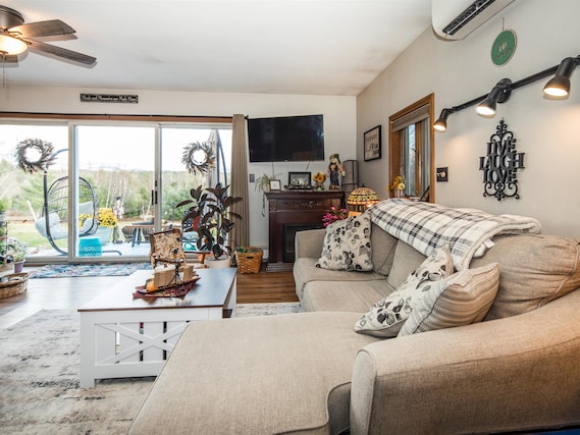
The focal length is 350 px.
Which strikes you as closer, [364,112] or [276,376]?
[276,376]

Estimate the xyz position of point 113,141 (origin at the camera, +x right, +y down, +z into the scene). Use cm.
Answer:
(-262, -114, 523)

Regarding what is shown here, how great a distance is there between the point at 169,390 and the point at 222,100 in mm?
4764

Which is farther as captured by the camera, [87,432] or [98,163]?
[98,163]

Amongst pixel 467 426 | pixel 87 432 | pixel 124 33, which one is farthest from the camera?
pixel 124 33

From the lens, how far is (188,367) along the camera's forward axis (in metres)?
1.22

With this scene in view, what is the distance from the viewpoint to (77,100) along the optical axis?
199 inches

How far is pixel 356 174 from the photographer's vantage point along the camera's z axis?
200 inches

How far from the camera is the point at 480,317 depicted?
1.15m

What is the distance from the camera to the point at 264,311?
304 cm

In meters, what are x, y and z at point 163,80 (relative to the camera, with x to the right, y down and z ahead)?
(-1.69, -1.83, 4.68)

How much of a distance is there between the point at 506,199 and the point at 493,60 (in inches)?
35.5

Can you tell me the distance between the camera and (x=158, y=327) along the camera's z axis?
1.93 meters

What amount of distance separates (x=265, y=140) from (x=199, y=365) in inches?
162

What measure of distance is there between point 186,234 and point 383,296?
13.1ft

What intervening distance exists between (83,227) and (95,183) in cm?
68

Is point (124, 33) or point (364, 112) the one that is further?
point (364, 112)

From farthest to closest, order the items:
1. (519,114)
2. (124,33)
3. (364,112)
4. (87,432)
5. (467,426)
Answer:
(364,112), (124,33), (519,114), (87,432), (467,426)

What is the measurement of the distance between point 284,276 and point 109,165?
316cm

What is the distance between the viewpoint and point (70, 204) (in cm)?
509

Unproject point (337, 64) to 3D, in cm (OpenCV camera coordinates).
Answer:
(56, -177, 399)

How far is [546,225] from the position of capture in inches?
70.6

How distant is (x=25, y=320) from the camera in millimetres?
2913
